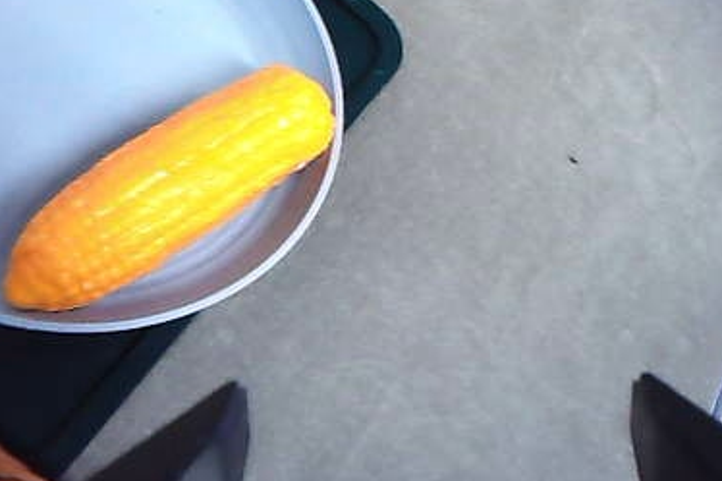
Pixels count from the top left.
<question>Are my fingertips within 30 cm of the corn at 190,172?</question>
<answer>Yes.</answer>
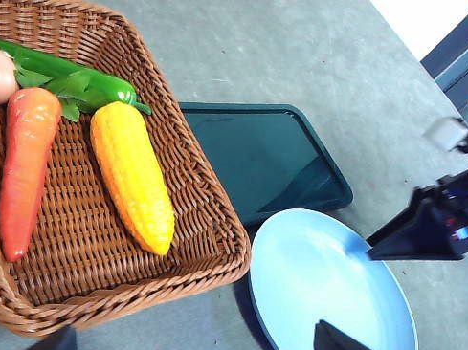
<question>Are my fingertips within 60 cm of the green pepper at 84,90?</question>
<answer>Yes.</answer>
